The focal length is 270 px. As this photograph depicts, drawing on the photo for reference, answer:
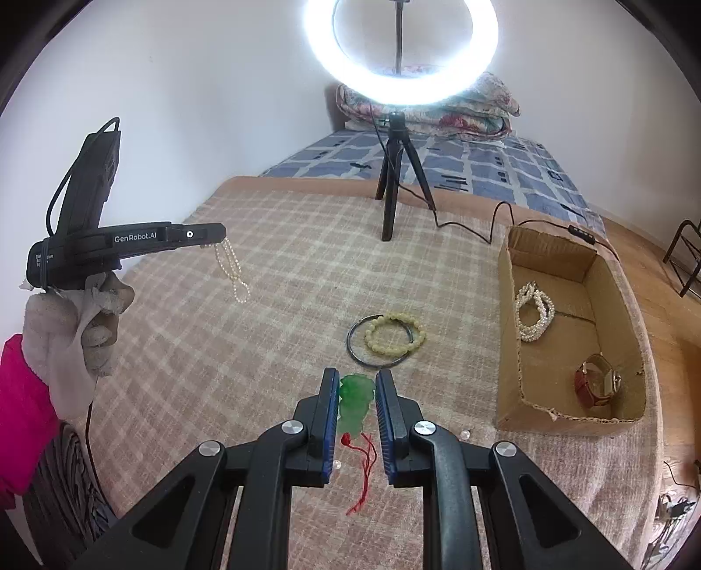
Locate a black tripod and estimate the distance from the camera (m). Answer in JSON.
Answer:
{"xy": [392, 184], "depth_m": 0.382}

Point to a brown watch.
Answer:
[596,383]

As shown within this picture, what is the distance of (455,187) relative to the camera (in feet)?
1.836

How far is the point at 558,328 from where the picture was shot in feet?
0.865

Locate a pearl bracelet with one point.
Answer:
(532, 318)

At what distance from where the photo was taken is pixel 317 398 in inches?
3.83

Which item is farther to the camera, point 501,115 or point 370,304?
point 501,115

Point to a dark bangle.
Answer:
(355, 356)

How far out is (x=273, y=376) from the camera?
10.52 inches

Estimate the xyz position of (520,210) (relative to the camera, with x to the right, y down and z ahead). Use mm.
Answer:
(348, -197, 456)

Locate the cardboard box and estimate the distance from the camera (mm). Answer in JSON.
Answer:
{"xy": [508, 333], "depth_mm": 232}

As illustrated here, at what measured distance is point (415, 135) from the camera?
0.913m

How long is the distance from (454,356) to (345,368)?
114mm

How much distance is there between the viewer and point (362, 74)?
10.93 inches

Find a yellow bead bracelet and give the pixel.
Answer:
(394, 337)

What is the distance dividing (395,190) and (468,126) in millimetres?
791

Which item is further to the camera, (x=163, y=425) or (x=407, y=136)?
(x=407, y=136)

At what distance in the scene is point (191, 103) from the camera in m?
0.420

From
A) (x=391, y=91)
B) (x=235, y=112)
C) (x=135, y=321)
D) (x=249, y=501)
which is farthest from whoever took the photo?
(x=235, y=112)

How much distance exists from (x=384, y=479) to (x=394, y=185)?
383 millimetres

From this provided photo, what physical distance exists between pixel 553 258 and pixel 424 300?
8.48 inches

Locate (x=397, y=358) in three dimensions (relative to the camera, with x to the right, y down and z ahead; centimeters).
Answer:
(4.5, 5.5, 27.0)

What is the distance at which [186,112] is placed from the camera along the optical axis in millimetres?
423
